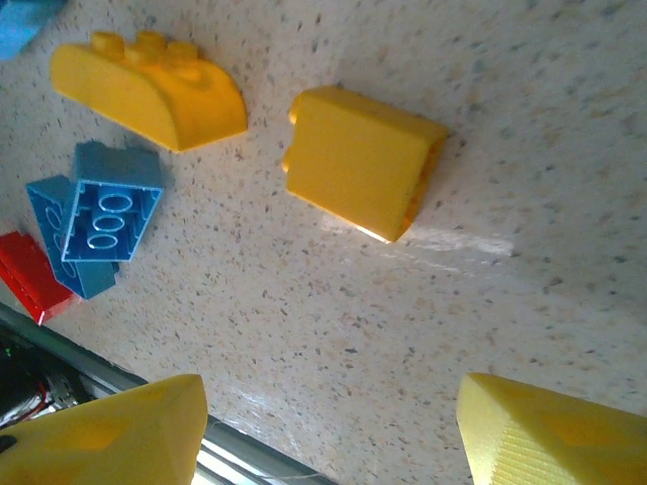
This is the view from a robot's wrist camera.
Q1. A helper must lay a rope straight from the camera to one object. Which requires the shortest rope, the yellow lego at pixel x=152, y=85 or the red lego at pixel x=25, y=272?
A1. the yellow lego

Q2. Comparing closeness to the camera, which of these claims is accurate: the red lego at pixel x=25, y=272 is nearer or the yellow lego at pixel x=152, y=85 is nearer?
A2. the yellow lego is nearer

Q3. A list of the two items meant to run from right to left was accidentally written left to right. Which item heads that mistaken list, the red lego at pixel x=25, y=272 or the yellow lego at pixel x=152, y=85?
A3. the red lego

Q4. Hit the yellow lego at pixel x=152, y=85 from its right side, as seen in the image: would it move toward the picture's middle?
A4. no

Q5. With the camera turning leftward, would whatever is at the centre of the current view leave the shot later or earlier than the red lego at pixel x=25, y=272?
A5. earlier

